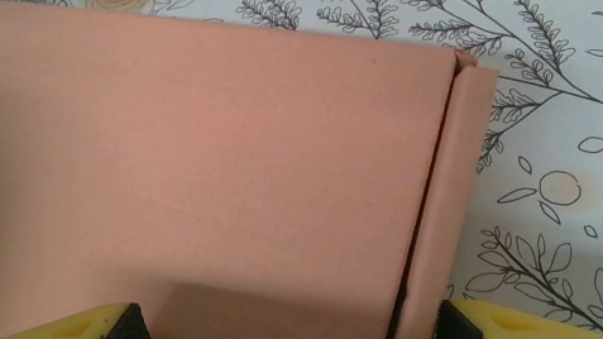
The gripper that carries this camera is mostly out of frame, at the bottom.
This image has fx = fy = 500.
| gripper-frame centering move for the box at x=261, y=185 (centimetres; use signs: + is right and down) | -0.6, -2.1 |
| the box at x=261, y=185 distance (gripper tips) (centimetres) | 2.7 |
